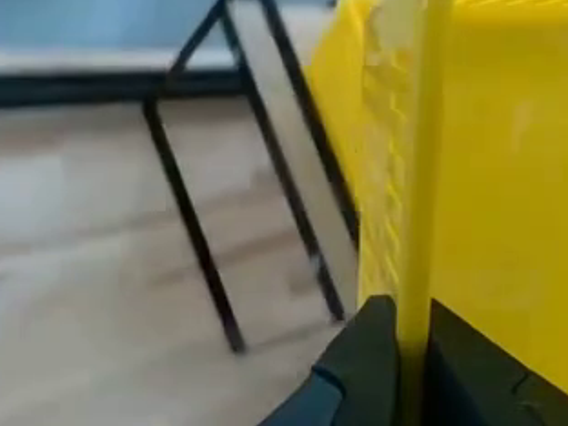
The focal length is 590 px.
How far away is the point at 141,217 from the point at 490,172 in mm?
317

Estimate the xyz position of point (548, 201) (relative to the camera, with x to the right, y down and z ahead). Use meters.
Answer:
(0.082, -0.004, 0.174)

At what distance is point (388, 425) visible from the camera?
0.06 meters

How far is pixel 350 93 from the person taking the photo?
1.088ft

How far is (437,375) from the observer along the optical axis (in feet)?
0.26

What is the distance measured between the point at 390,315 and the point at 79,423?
332 millimetres

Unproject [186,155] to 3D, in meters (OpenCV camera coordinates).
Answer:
(-0.075, -0.045, 0.481)

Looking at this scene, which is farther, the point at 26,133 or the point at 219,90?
the point at 219,90

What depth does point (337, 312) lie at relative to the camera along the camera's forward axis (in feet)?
1.09

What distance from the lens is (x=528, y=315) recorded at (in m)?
0.18

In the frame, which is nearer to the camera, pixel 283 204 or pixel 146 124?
pixel 146 124

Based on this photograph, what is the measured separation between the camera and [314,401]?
0.07 meters

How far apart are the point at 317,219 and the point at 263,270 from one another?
6.25 inches

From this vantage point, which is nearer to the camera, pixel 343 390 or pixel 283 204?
pixel 343 390

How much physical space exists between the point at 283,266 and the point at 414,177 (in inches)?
16.52

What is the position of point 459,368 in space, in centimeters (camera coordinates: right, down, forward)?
(2.3, 2.0, 7.3)

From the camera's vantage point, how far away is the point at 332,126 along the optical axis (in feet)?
1.15

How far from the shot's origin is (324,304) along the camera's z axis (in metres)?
0.51

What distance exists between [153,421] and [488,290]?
11.28 inches

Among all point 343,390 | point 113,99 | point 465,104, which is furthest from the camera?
point 113,99

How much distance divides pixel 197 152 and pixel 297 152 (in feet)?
0.54

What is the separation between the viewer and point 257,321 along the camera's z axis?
1.523 ft

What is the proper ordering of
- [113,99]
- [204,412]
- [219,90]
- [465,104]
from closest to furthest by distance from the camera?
[465,104] → [204,412] → [113,99] → [219,90]
